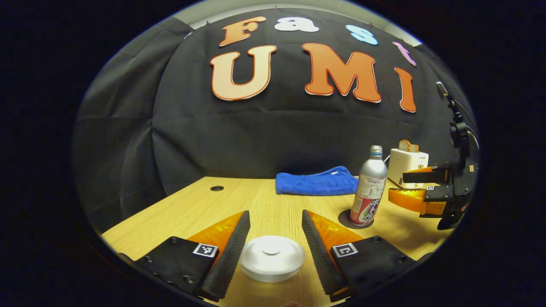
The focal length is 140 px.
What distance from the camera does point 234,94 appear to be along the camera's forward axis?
516 mm

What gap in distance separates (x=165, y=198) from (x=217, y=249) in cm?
47.5

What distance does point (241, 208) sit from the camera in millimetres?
365

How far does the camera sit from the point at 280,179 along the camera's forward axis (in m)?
0.533

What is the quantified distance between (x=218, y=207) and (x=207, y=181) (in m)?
0.260

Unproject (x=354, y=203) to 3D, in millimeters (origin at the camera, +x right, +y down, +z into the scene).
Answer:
(180, 123, 250)

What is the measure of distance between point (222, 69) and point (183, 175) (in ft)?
2.049

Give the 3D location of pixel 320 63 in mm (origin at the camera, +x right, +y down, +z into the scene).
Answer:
(194, -438, 425)

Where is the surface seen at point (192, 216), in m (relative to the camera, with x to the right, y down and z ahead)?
(-0.222, 0.190, 0.286)

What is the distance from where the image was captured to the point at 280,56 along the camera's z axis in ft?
1.468

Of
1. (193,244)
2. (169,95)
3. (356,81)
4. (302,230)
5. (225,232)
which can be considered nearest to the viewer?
(193,244)

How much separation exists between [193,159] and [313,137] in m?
0.571

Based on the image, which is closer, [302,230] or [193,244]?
[193,244]

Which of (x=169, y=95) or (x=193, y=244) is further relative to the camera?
(x=169, y=95)

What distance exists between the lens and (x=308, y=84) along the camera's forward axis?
0.469 metres

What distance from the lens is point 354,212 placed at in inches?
9.62

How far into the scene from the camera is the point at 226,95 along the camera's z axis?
51.8cm

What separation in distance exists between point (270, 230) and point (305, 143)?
0.406m

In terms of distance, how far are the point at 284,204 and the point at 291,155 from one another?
0.255m

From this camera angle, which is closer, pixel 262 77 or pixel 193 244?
pixel 193 244

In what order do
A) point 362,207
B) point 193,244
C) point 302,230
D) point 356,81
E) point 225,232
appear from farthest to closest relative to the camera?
1. point 356,81
2. point 302,230
3. point 362,207
4. point 225,232
5. point 193,244

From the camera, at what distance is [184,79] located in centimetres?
47.8

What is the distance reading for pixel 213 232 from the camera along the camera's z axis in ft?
0.289
